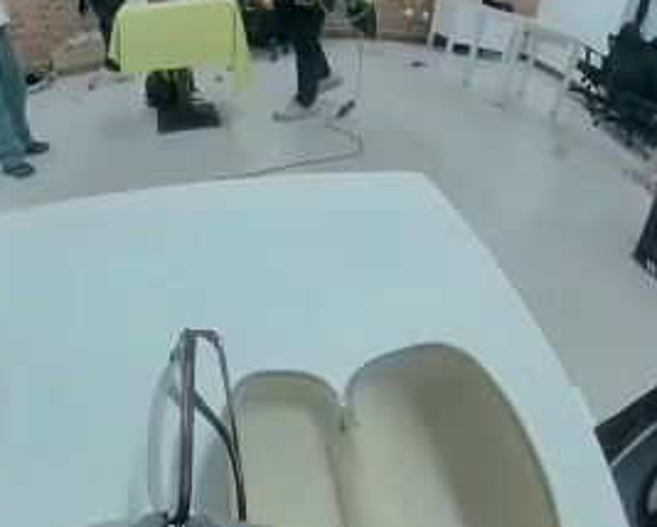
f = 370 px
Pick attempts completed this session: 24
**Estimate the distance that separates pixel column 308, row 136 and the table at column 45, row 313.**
The real-world distance between pixel column 308, row 136 and the table at column 45, row 313 is approximately 2245 millimetres.

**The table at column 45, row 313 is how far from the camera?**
From the viewpoint of this photo, the table at column 45, row 313 is 222 millimetres away.

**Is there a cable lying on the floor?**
Yes, there is.

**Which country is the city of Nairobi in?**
Kenya

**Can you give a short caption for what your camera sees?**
A pair of glasses and a glasses case on a white table, with people standing further back in the room.

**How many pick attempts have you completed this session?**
24 pick attempts

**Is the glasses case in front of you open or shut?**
The glasses case is open.

